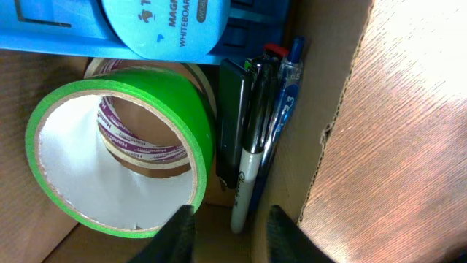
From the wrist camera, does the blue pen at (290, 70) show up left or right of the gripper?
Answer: right
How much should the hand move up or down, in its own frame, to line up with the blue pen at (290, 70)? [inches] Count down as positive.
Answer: -2.0
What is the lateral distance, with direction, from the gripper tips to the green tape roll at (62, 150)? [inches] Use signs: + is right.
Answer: -3.7
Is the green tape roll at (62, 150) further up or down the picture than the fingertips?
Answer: up
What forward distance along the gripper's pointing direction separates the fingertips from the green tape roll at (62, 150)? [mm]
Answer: 42
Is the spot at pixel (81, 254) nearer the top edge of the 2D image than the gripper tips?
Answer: no
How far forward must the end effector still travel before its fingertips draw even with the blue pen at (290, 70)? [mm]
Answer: 40
